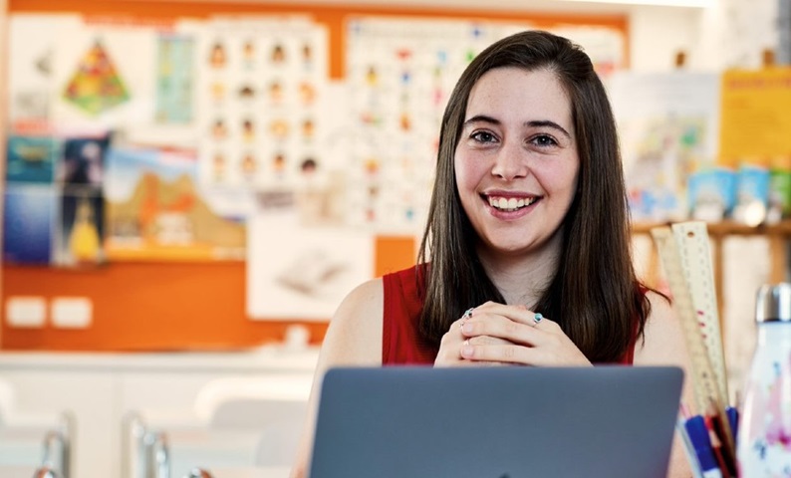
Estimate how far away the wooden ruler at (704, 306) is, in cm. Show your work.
Opposite edges: (675, 224), (727, 407)
Physical size parallel to the image plane ≈ 18.7 cm
Size in pixels = √((727 - 675)² + (407 - 224)²) = 190 px
Focal length ≈ 1180 px
Distance = focal length × physical size / size in pixels = 1180 × 18.7 / 190 = 116.1 cm
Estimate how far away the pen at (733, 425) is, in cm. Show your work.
Opposite edges: (727, 407), (736, 440)
Physical size parallel to the image plane ≈ 3.3 cm
Size in pixels = √((736 - 727)² + (440 - 407)²) = 34 px
Distance = focal length × physical size / size in pixels = 1180 × 3.3 / 34 = 114.5 cm
